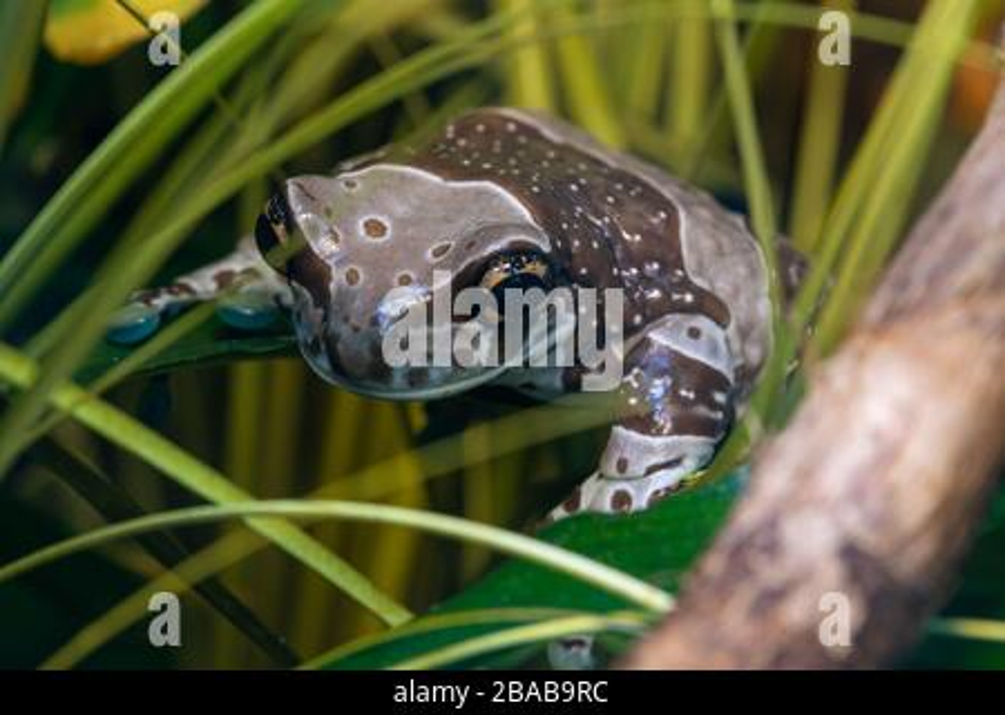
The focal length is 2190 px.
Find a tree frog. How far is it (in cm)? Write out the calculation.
Position in the image: (499, 242)
Edges: (137, 296), (767, 329)
Span in the image = √((767 − 137)² + (329 − 296)²) = 631 px
True span ≈ 6.9 cm
Distance from the camera = focal length × true span ÷ span in the image = 2190 × 6.9 ÷ 631 = 23.9 cm
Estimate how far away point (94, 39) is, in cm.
23.5
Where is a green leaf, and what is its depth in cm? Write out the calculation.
Position in the image: (552, 588)
Edges: (320, 664), (740, 485)
Span in the image = √((740 − 320)² + (664 − 485)²) = 457 px
True span ≈ 3.9 cm
Distance from the camera = focal length × true span ÷ span in the image = 2190 × 3.9 ÷ 457 = 18.7 cm
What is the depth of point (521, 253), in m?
0.224
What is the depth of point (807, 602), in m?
0.156
